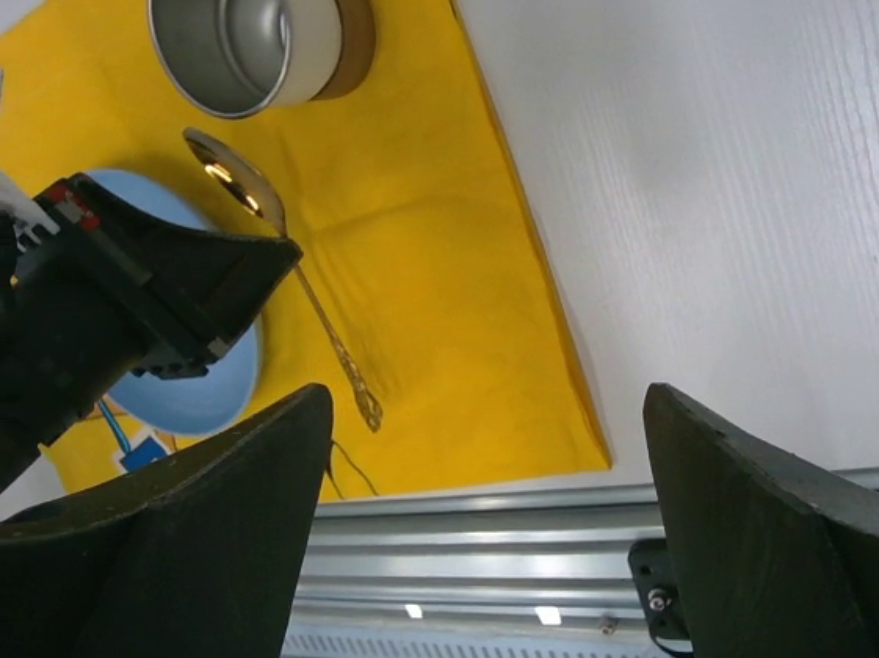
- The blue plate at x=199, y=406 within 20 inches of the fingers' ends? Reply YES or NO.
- YES
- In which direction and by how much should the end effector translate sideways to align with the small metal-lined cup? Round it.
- 5 inches left
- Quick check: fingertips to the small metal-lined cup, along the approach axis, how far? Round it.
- 9 inches
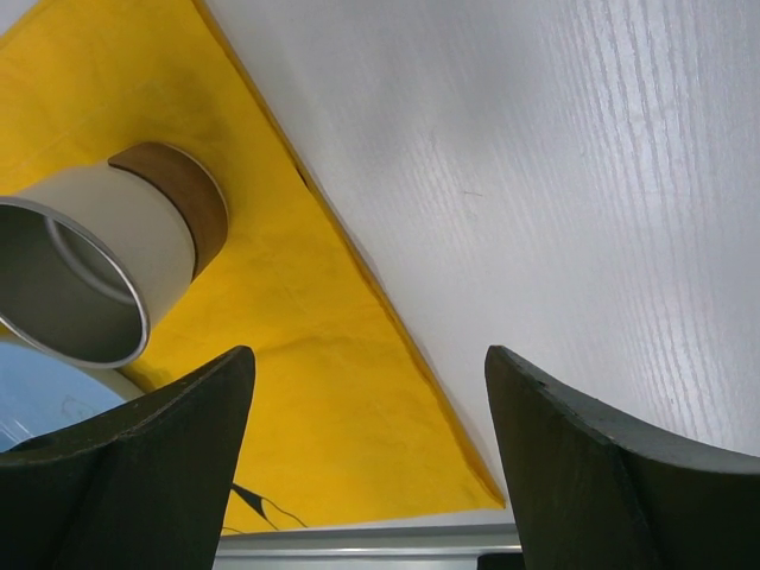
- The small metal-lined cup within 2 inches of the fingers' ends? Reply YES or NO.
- NO
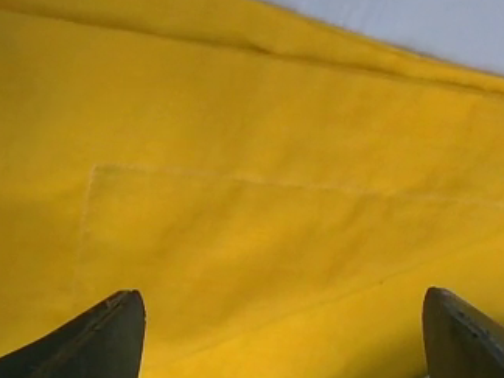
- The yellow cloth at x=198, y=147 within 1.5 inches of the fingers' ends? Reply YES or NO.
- NO
